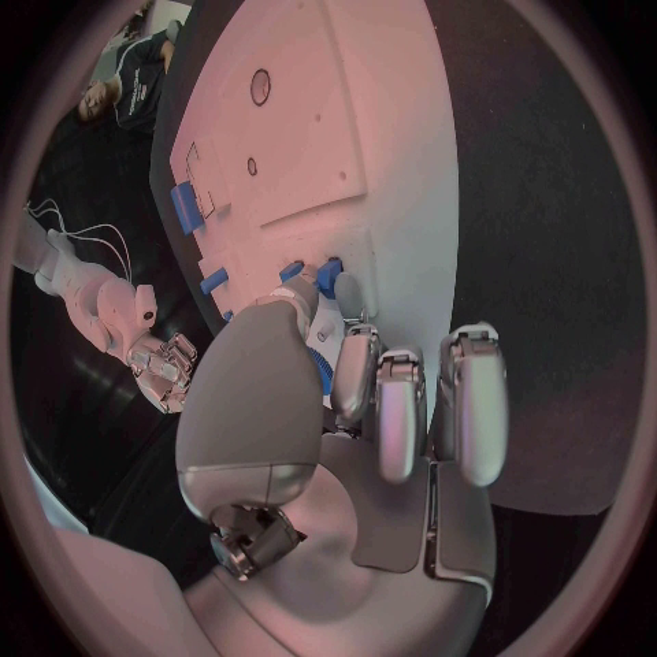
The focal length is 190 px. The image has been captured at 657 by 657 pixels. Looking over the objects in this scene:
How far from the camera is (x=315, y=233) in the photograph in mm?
128

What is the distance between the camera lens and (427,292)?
0.109 metres

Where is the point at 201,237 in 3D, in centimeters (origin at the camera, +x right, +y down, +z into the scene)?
(-21.9, -12.6, 25.1)

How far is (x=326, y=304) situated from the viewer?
160 mm

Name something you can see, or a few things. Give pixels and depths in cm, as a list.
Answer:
- peg (329,278): 12.2 cm

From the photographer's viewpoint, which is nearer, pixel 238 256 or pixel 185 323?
pixel 238 256

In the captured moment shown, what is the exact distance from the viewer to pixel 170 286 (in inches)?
29.14

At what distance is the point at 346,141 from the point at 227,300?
265 mm

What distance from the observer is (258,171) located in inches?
4.83

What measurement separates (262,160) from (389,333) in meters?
0.150

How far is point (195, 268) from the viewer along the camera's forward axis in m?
0.351

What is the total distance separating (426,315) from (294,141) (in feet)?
0.422

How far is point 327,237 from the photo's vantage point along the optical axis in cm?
12.2

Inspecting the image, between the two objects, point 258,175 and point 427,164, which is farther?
point 258,175

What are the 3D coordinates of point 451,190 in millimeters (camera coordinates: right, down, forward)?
(61, -58, 73)

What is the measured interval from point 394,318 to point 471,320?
55 mm

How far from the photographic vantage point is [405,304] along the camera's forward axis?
12.3cm

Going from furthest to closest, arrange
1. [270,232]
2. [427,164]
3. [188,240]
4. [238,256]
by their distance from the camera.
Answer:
[188,240]
[238,256]
[270,232]
[427,164]
